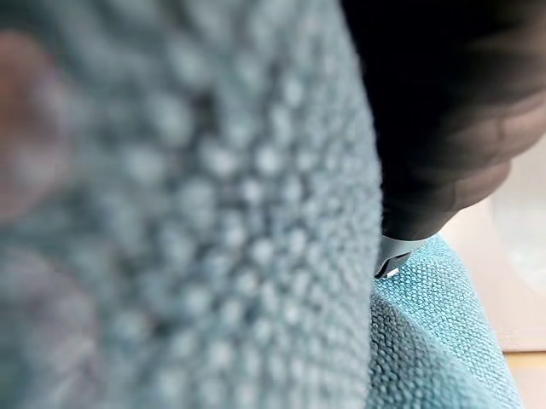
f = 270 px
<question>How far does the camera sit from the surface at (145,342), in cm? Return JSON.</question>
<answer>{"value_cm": 3.7}</answer>
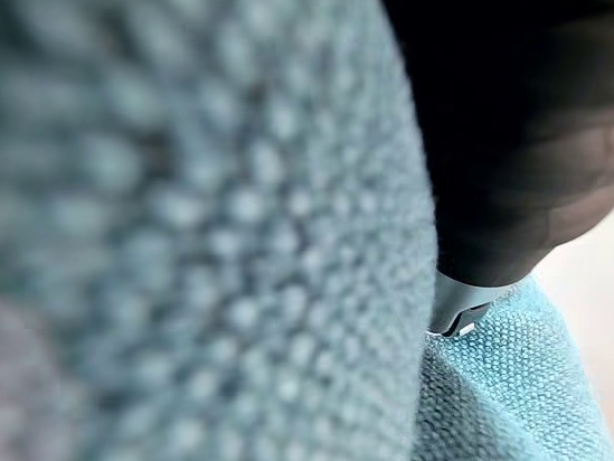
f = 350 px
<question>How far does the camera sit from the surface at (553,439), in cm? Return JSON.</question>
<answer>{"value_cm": 7.7}</answer>
